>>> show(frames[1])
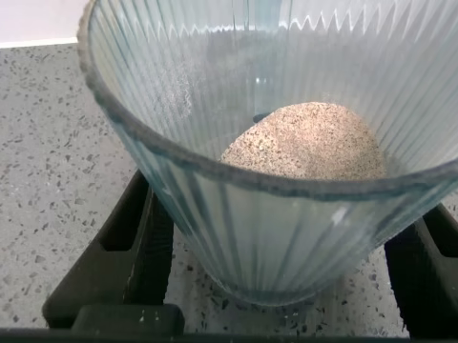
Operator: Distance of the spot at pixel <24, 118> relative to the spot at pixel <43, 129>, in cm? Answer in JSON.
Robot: {"value_cm": 2}
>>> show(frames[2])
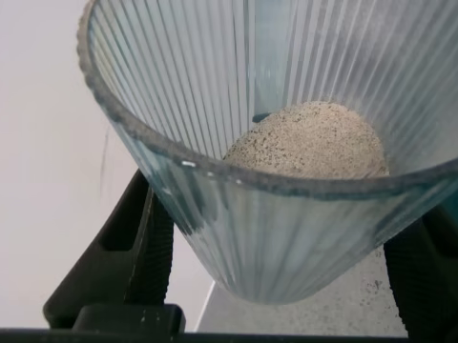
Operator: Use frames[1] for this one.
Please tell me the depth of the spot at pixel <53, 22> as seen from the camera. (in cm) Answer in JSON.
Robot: {"value_cm": 24}
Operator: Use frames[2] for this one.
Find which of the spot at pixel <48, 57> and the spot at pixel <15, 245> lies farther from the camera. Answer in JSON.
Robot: {"value": "spot at pixel <15, 245>"}
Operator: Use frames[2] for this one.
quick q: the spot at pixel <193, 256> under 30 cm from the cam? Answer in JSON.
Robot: {"value": false}
